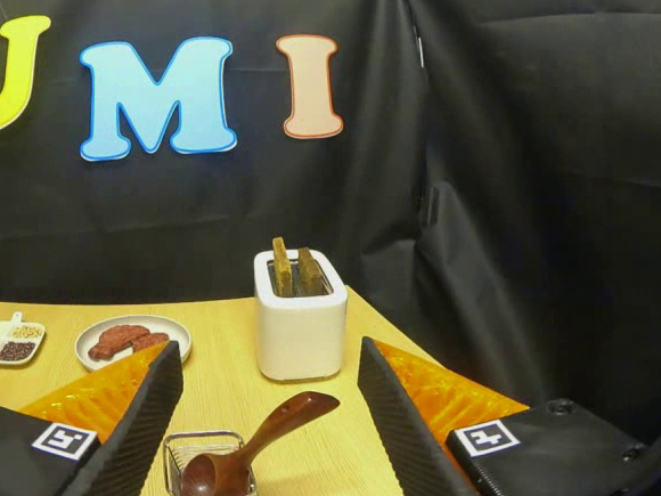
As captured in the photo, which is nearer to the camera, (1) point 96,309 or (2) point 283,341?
(2) point 283,341

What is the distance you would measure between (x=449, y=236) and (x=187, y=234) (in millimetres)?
680

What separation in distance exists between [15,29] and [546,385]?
63.24 inches

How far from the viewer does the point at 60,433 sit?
0.195 ft

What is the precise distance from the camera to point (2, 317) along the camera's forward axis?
21.50 inches

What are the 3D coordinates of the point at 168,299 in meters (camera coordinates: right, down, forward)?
(-0.411, 0.163, 0.876)

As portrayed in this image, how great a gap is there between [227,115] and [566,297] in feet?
3.103

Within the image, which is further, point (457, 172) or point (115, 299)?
point (457, 172)

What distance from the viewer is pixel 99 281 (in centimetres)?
77.3

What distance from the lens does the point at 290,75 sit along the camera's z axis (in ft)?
2.832

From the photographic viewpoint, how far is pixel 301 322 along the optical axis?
1.586ft

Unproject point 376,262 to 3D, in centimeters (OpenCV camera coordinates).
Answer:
(13.9, 5.2, 109.4)

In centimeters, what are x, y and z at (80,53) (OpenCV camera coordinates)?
(-57.0, -50.0, 58.2)

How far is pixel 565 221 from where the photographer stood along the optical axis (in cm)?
68.7

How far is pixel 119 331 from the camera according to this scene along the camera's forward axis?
575mm

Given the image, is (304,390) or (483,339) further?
(483,339)

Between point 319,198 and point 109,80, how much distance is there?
2.140ft

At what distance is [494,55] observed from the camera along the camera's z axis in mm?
730

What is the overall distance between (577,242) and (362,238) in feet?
2.022

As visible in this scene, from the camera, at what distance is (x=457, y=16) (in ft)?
2.544

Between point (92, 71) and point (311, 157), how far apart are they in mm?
622
